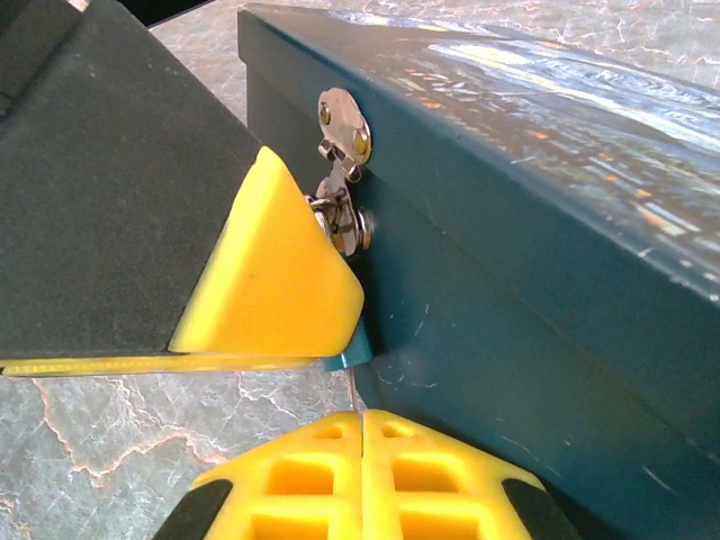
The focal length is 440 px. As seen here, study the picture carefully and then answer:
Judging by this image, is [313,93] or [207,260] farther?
[313,93]

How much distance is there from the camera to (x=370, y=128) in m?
0.079

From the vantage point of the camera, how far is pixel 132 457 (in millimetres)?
200

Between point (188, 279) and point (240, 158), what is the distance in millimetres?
21

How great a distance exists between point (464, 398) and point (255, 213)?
1.90 inches

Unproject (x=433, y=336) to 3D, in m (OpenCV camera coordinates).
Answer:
(0.013, 0.013, 0.082)

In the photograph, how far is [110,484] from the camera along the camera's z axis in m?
0.196

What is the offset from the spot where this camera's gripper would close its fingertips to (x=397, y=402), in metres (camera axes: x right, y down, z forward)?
(0.007, -0.004, 0.007)

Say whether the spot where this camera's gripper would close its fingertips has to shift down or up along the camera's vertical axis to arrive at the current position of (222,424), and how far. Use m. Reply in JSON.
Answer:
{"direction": "down", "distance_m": 0.036}

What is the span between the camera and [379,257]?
9.2 cm

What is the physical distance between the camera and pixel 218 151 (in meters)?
0.067

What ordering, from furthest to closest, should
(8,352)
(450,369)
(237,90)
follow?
(237,90) > (450,369) > (8,352)

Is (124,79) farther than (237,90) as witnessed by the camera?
No

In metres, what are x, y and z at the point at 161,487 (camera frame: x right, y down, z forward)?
(-0.087, 0.095, 0.188)

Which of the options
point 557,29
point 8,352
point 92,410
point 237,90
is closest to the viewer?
point 8,352

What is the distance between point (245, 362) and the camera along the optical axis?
69 millimetres

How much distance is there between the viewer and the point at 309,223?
2.98 inches

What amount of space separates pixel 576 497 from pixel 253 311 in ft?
0.175

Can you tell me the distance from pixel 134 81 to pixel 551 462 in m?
0.083

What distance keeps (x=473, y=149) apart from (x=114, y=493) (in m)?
0.217

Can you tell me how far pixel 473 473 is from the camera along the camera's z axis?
6.7 centimetres

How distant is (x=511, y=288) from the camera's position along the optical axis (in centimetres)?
5.8

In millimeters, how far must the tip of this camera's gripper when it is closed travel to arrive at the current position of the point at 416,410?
12

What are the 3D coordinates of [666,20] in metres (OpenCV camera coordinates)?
(0.186, -0.152, 0.269)

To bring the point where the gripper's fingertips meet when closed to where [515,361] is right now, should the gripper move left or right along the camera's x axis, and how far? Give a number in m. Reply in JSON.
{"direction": "right", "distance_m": 0.022}

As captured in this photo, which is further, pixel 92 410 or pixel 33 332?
pixel 92 410

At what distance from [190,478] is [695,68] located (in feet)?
1.076
